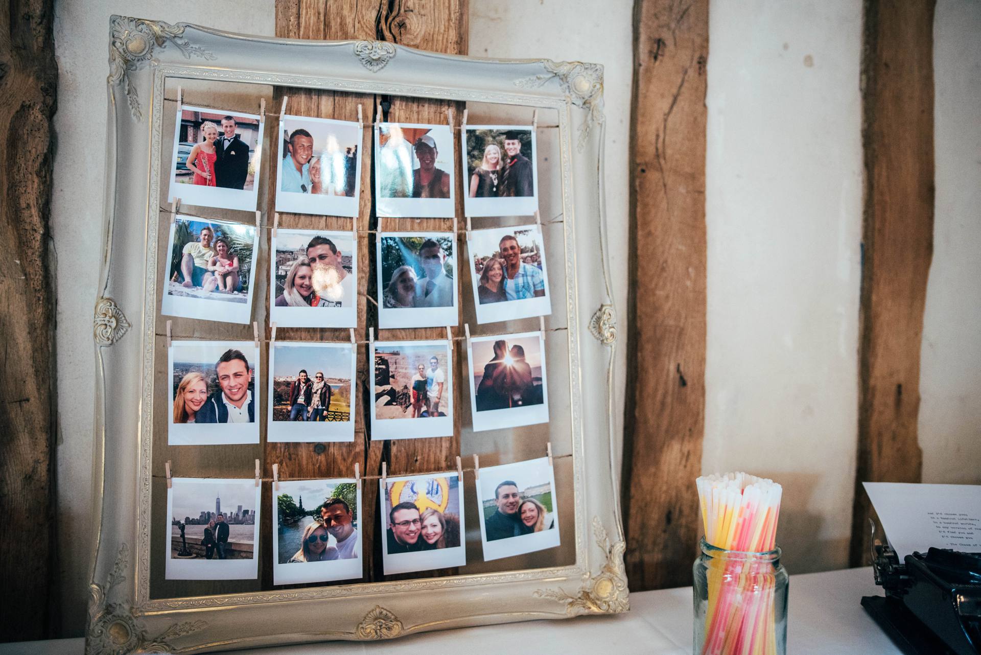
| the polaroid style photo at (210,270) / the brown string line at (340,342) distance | 0.145m |
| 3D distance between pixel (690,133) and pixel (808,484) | 0.501m |
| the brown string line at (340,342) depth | 0.759m |
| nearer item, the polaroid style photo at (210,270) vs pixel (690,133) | the polaroid style photo at (210,270) |
